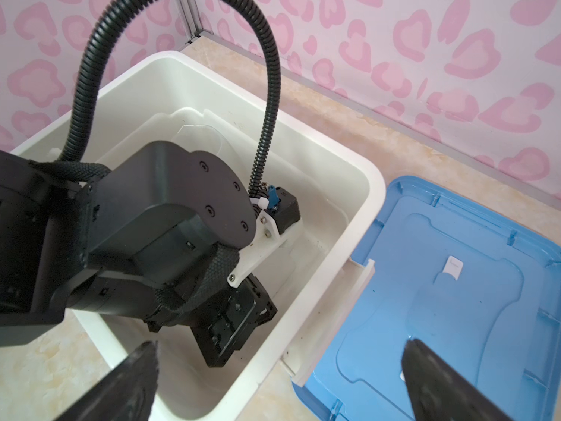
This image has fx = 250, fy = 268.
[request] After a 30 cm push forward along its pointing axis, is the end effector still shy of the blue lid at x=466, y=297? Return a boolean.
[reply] false
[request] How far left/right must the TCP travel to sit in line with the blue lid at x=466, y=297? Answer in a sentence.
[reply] To line the gripper up with the blue lid at x=466, y=297, it needs to move 24 cm right.
